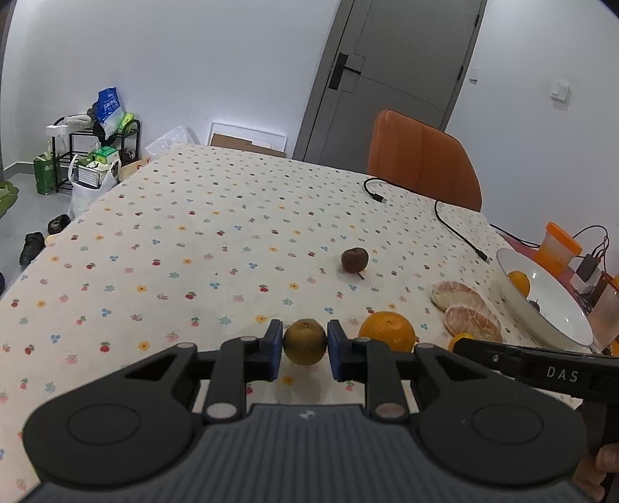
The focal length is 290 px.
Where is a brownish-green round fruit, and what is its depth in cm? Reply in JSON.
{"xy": [304, 337], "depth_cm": 13.1}
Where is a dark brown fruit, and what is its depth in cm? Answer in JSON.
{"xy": [355, 259], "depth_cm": 25.7}
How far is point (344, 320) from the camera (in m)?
0.212
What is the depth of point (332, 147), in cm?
162.1
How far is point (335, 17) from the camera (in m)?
1.164
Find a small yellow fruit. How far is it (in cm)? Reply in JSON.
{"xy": [518, 278], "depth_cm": 29.0}
